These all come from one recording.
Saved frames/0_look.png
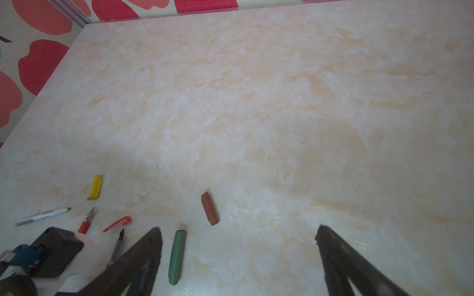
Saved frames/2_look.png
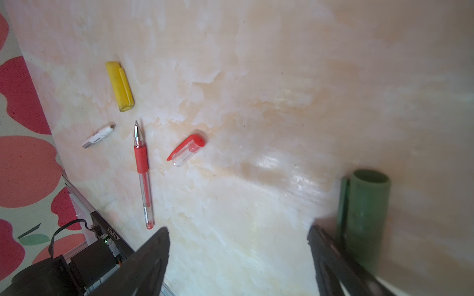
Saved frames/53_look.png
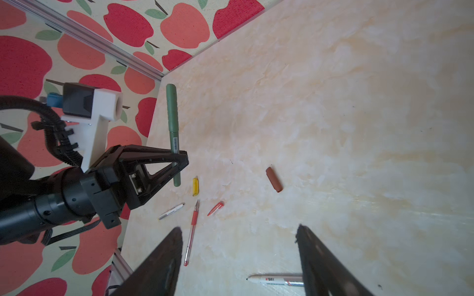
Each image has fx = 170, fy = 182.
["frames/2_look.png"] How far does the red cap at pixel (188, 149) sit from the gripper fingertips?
From the end effector fingertips to the red cap at pixel (188, 149) it is 6.8 cm.
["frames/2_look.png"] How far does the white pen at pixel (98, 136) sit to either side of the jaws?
To be in line with the white pen at pixel (98, 136), the fingertips should slide 18.5 cm to the left.
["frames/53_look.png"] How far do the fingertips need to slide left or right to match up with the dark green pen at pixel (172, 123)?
The left-right offset of the dark green pen at pixel (172, 123) with respect to the end effector is 8.2 cm to the left.
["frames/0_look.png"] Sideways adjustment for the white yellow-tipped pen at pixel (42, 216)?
The left/right displacement of the white yellow-tipped pen at pixel (42, 216) relative to the tool tip is 37.5 cm to the left.
